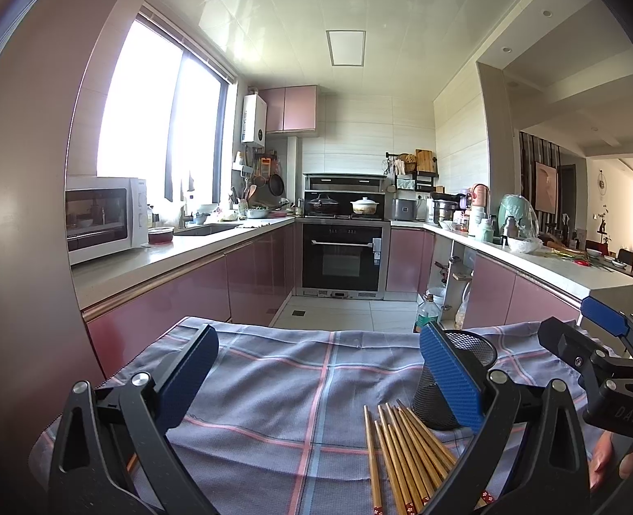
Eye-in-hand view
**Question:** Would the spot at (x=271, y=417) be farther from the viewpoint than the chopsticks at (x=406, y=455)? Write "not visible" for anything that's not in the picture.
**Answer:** Yes

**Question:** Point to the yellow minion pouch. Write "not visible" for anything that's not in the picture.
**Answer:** not visible

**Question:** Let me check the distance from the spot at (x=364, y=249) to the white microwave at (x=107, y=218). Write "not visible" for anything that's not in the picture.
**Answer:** I get 2.09 meters.

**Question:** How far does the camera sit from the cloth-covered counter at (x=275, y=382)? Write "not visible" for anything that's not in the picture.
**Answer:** Looks like 0.31 meters.

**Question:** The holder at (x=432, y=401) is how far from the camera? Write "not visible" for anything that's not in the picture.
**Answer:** Looks like 0.23 meters.

